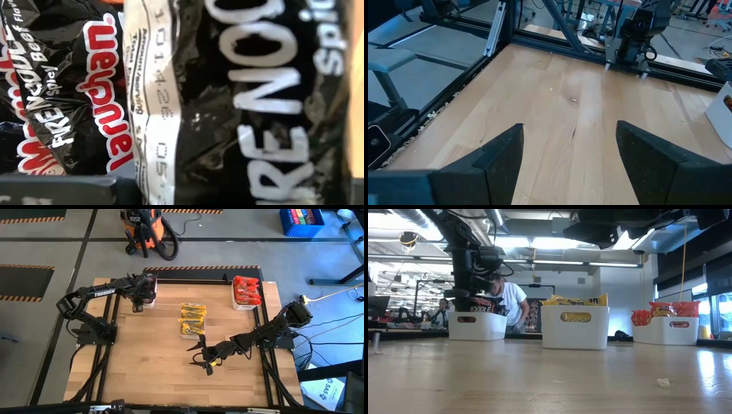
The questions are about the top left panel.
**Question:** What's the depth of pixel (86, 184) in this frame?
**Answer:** Roughly 35 millimetres from the viewpoint.

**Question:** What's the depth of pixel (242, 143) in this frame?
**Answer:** Roughly 50 millimetres from the viewpoint.

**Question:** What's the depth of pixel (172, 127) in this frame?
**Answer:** Roughly 54 millimetres from the viewpoint.

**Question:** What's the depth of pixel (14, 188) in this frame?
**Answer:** Roughly 36 millimetres from the viewpoint.

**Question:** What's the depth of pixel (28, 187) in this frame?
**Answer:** Roughly 35 millimetres from the viewpoint.

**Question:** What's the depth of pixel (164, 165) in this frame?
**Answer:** Roughly 52 millimetres from the viewpoint.

